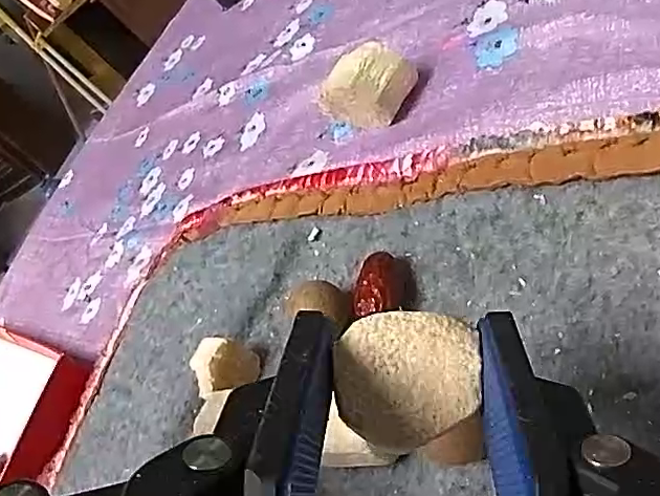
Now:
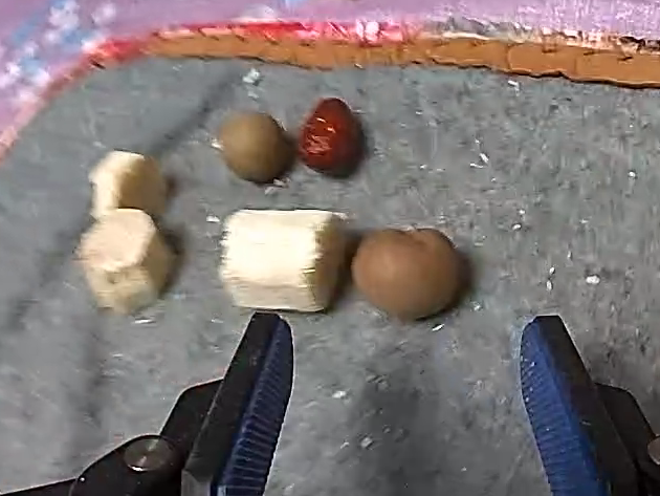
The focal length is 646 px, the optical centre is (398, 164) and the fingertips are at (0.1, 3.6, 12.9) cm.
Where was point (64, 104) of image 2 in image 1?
[163, 283]
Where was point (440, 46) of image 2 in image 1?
[468, 170]
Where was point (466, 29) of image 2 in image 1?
[489, 146]
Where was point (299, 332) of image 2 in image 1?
[379, 481]
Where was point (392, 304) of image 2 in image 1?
[454, 448]
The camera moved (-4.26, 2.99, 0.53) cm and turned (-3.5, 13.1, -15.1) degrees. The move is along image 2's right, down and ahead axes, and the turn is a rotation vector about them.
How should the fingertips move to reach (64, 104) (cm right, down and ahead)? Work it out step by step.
Same point in image 1: (163, 283)
Lens distortion: too large to triangulate
Depth by eye ≈ 28.2 cm
Right of the camera ≈ -16.2 cm
Down from the camera ≈ -2.9 cm
From the fingertips = (right, down, depth) - fingertips = (-16.2, -2.9, 28.2) - (0.1, 3.6, 12.9) = (-16.3, -6.5, 15.3) cm
Would closing now pinch that exact spot? no
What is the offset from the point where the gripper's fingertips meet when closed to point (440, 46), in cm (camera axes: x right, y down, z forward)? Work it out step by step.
Same point in image 1: (468, 170)
Lens distortion: small
Without the rotation = (468, 170) rotated by (3.5, -13.1, 15.1) degrees = (323, 129)
Parallax in x = 323 - 440 = -117 px
Pixels from centre = 323 - 398 = -75 px
Depth = (focal length · move right - pixels from centre · move ahead) / parallax = (646 · (-4.26) - (-75) · 0.53) / (-117) = (-2751.96 - (-39.75)) / (-117) = -2712.21 / (-117) = 23.2 cm
Right of the camera = (x - centre x) · depth / focal length = (440 - 398) · 23.2 / 646 = 1.5 cm
Down from the camera = (y - centre y) · depth / focal length = (46 - 164) · 23.2 / 646 = -4.2 cm
From the fingertips = (right, down, depth) - fingertips = (1.5, -4.2, 23.2) - (0.1, 3.6, 12.9) = (1.4, -7.8, 10.3) cm
Would closing now pinch that exact spot? no
